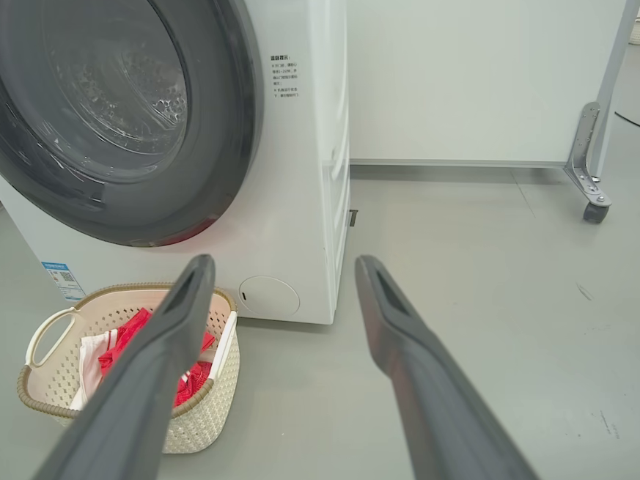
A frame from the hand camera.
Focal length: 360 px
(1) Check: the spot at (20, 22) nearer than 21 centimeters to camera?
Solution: Nope.
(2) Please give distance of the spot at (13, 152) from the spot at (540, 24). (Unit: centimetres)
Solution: I get 103.4 centimeters.
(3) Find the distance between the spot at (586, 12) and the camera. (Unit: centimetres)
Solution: I'd say 81.1 centimeters.
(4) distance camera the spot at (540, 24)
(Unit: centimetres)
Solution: I'd estimate 83.6 centimeters.
